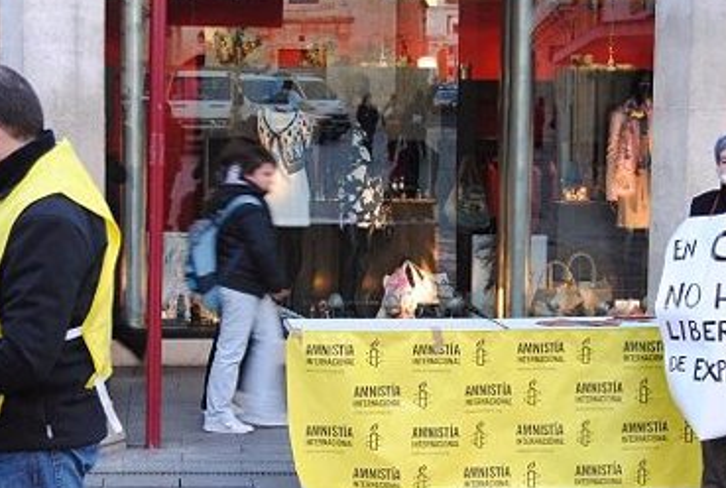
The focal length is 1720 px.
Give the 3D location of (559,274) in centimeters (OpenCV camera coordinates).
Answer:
(160, 25, 1405)

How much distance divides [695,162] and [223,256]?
9.60 feet

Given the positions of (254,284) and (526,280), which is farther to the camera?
(526,280)

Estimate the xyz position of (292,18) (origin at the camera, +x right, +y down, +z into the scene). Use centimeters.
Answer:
(-57, -180, 1374)

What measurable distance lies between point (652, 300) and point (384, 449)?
2.31m

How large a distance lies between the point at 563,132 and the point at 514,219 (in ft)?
2.73

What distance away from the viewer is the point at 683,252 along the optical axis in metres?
8.68

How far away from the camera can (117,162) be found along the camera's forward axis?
13.4 meters

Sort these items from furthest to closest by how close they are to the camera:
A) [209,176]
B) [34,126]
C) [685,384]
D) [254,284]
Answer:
[209,176]
[254,284]
[685,384]
[34,126]

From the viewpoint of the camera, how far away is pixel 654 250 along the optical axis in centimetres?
1049

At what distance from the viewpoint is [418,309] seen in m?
13.9

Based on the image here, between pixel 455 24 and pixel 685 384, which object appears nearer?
pixel 685 384

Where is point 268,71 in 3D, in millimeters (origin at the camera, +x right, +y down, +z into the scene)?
(-757, -1379, 13777)

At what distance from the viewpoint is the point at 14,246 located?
4259mm

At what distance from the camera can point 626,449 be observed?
9087 mm

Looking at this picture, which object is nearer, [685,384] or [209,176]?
[685,384]

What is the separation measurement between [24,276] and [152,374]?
5.86 m

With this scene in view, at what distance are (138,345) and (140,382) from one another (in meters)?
0.80

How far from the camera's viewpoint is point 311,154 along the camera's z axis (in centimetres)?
1384

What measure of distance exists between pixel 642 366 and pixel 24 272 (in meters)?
5.37

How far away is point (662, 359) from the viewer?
9048 mm

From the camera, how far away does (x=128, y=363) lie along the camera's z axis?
13.3m

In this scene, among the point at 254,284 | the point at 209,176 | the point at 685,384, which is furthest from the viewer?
the point at 209,176
